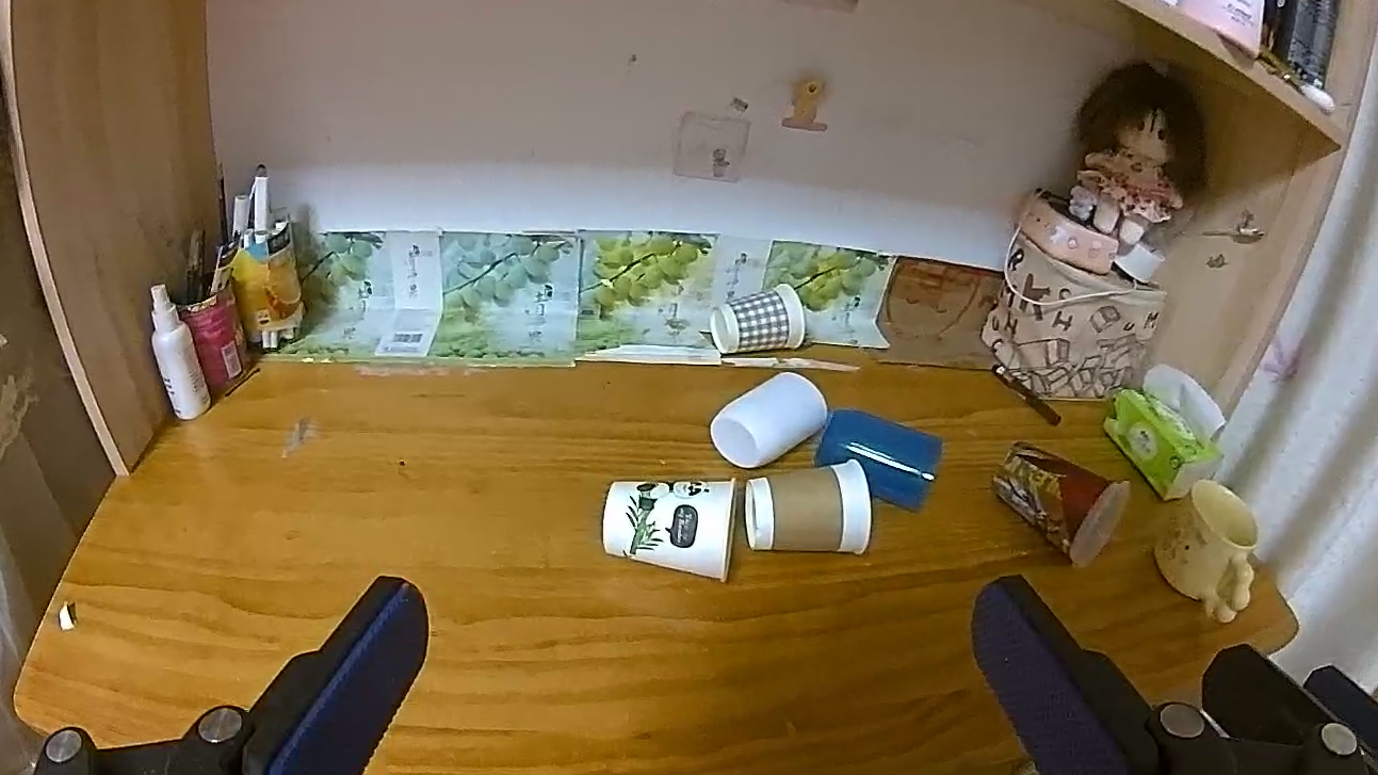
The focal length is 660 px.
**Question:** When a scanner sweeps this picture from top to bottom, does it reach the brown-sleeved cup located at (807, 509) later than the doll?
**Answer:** yes

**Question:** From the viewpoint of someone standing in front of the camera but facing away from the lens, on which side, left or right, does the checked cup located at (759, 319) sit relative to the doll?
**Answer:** left

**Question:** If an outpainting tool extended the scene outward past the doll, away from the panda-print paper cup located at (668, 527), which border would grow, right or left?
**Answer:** right

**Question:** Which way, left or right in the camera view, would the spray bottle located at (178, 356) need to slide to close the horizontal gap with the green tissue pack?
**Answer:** right

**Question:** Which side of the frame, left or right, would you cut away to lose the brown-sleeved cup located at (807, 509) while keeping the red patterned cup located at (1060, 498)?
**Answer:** left

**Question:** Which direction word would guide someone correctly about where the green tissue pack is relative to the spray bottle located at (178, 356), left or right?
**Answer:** right

